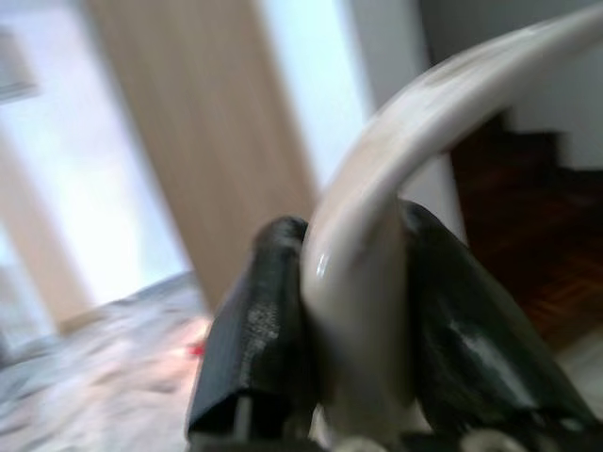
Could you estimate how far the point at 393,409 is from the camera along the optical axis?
0.220 ft

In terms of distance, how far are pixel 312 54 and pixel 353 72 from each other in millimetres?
148

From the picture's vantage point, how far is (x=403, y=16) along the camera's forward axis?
0.84 metres

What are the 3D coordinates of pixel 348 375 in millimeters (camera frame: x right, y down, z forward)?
(8, 27, 66)

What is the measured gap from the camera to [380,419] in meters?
0.07

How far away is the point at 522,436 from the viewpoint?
0.257 ft

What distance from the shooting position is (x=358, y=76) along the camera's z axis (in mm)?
808

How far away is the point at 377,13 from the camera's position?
0.82 metres

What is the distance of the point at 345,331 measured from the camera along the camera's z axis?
0.06 m

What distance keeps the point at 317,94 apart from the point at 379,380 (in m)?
0.92

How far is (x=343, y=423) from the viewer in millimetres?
68

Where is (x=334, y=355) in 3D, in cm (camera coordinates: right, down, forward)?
(0.6, 2.3, 6.5)

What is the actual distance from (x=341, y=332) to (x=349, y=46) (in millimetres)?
845

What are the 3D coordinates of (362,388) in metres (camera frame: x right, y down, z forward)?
(0.011, 0.029, 0.067)

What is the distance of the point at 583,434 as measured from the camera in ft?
0.29
